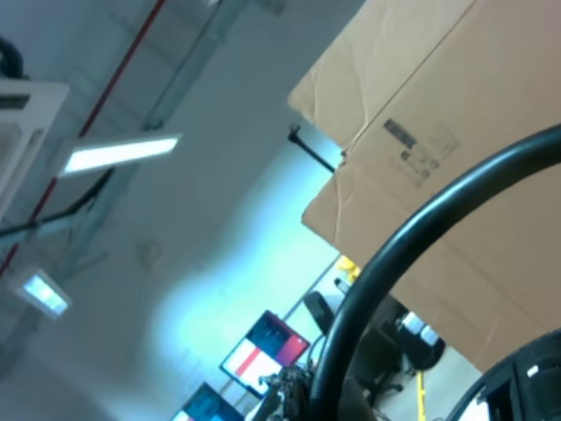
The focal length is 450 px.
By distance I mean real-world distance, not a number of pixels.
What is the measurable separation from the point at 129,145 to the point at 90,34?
38.02 inches

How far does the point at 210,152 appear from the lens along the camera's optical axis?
13.181 ft

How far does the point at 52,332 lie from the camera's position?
15.459ft

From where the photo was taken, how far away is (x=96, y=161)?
10.821 ft

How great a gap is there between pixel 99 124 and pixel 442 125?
3698mm

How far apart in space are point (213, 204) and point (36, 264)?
5.715 feet

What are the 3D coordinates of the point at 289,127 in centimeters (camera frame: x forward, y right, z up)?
(379.0, 8.4, 69.2)

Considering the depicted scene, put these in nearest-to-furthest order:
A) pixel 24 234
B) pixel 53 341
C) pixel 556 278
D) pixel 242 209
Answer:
pixel 556 278 → pixel 24 234 → pixel 242 209 → pixel 53 341

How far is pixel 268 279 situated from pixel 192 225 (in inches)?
33.33

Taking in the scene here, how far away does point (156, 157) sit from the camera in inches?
163.85

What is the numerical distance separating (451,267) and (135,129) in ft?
11.635

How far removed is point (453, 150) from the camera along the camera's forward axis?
807 millimetres

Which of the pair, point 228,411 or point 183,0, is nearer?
point 183,0

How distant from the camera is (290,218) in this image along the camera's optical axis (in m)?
3.922

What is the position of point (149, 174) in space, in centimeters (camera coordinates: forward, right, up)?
(420.7, -116.7, 32.2)

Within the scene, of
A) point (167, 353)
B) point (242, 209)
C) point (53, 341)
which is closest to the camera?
point (242, 209)

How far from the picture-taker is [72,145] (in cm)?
304.2

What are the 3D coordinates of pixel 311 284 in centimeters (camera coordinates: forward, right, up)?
(396.2, 28.3, -65.0)

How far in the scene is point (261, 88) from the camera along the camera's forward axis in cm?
380.4

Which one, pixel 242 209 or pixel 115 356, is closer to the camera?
pixel 242 209

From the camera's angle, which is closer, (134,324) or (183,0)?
(183,0)

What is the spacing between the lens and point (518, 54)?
2.472 ft

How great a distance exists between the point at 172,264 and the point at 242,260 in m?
0.678
